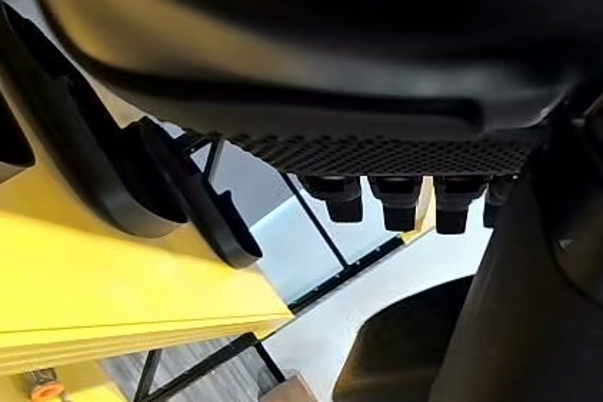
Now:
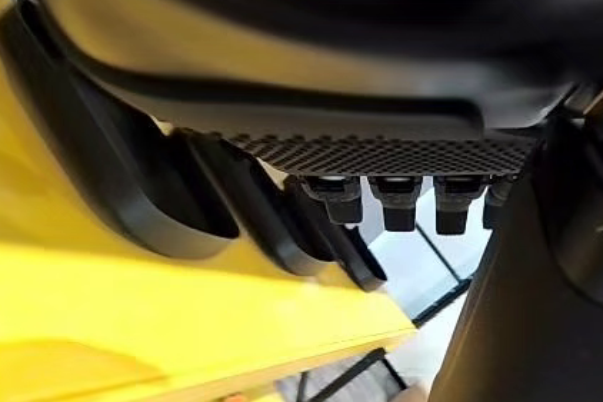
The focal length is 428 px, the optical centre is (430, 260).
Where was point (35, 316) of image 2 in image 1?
out of view
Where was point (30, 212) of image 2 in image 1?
out of view
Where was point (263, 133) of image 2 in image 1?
on the gripper
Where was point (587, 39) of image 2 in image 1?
on the gripper
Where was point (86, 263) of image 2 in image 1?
out of view
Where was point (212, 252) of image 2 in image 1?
out of view
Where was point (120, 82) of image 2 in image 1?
on the gripper
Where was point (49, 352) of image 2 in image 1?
out of view
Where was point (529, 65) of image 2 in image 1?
on the gripper
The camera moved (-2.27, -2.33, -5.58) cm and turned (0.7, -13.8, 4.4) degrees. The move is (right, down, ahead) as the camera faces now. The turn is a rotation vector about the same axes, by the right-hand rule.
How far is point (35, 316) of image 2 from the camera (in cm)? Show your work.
In image 1: out of view, so can't triangulate
Depth ~ 23.4 cm
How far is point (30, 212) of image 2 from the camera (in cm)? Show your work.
In image 1: out of view, so can't triangulate
Depth ~ 28.8 cm
